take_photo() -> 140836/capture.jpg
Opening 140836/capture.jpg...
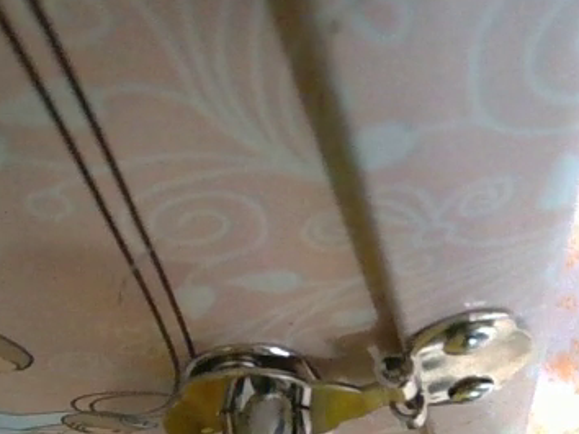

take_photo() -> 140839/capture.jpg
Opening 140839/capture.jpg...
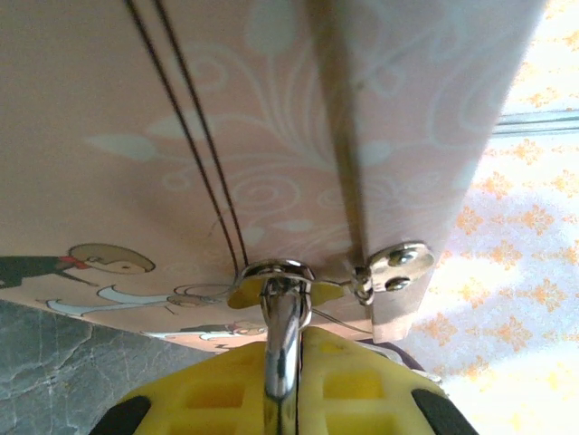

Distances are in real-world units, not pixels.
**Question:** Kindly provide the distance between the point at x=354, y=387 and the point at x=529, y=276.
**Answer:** around 73.0 centimeters

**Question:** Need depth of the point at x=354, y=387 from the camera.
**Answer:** around 6.9 centimeters

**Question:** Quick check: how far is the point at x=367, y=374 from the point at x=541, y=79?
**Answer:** around 75.7 centimeters

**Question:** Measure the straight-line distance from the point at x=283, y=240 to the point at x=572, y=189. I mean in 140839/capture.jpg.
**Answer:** around 82.4 centimeters

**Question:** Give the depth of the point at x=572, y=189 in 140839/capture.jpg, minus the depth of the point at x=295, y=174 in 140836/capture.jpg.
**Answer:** 62.6 centimeters

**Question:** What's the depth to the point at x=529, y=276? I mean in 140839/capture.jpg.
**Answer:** around 64.9 centimeters

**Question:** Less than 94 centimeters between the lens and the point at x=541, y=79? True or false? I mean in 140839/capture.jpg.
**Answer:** true

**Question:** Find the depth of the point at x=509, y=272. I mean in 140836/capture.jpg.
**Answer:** around 6.1 centimeters

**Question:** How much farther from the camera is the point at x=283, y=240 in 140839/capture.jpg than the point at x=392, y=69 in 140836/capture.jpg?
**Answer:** 2.2 centimeters

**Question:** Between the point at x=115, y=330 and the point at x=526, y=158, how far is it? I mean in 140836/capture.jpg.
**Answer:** around 4.3 centimeters

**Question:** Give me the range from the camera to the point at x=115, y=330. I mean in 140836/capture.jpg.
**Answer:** around 6.6 centimeters

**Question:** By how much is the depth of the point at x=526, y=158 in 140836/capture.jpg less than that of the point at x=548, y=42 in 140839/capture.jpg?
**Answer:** 49.8 centimeters

